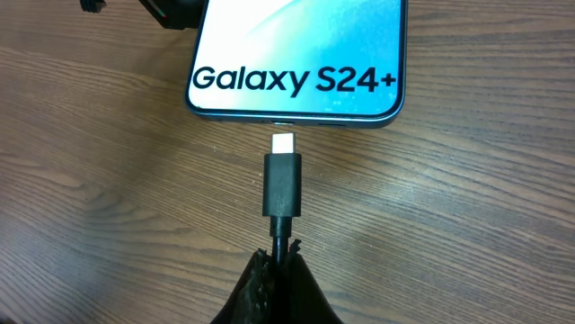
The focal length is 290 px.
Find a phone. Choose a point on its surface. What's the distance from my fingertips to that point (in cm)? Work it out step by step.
Where the fingertips would meet: at (284, 268), depth ≈ 9.5 cm
Phone: at (298, 63), depth ≈ 9.7 cm
Ahead = object depth - fingertip depth = 9.7 - 9.5 = 0.2 cm
Right of the fingertips ≈ 0.5 cm
Down from the fingertips ≈ -6.7 cm
Straight-line distance = √(ahead² + right² + down²) = √(0.2² + 0.5² + (-6.7)²) = 6.7 cm
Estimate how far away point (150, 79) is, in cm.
38.9
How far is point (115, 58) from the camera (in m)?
0.419
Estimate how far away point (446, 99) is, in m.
0.268
